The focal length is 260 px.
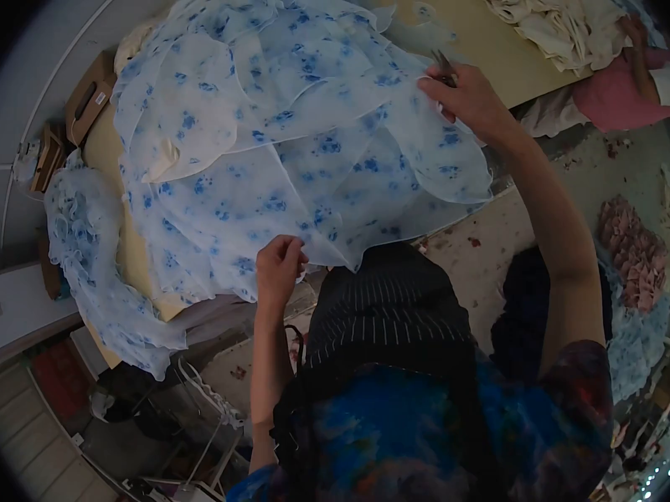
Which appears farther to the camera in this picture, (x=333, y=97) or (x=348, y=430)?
(x=333, y=97)

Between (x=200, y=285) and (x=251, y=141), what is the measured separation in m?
0.365

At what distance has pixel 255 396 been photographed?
361 millimetres

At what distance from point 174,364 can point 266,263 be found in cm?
172.4

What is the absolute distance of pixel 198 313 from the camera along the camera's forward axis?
32.05 inches

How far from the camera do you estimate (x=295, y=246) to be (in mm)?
415

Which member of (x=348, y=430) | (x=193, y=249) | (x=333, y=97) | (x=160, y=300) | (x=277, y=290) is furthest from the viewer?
(x=160, y=300)

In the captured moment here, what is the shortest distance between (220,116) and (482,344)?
1.685 m

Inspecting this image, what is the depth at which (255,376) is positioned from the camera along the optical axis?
361mm

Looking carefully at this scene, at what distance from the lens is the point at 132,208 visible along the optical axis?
0.481 m

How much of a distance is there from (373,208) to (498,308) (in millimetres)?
1202

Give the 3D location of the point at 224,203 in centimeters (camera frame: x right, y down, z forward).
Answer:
(-21.0, -9.2, 45.1)

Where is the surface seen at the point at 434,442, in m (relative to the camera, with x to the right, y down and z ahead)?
(0.076, 0.149, 0.148)

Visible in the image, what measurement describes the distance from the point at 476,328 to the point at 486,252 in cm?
46.5

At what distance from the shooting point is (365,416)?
19.1 cm

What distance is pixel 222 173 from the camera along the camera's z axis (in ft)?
1.400

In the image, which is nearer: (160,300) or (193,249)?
(193,249)

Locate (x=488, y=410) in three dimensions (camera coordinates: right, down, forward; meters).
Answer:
(0.124, 0.130, 0.153)

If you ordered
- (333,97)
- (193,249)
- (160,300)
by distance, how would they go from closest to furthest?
(333,97) → (193,249) → (160,300)

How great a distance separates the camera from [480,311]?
128.7 cm

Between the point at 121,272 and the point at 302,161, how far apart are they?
720mm

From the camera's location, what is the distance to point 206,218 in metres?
0.449
